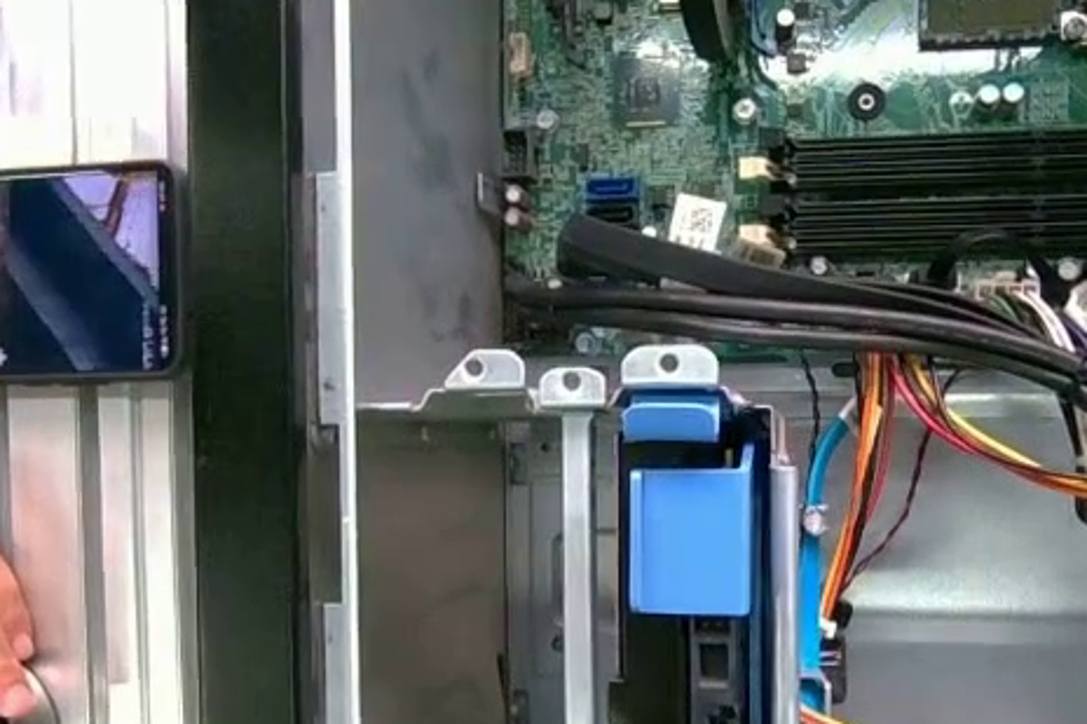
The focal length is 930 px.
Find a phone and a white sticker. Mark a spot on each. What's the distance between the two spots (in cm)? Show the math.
Phone: at (57, 261), depth: about 34.3 cm
White sticker: at (696, 221), depth: about 23.7 cm
Gap across the image: about 23.8 cm
Depth gap = 34.3 - 23.7 = 10.6 cm
Total distance = sqrt(gap across the image^2 + depth gap^2) = sqrt(23.8^2 + 10.6^2) = 26.1 cm
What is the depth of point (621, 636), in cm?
17.2
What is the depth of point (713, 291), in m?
0.24
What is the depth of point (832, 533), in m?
0.25
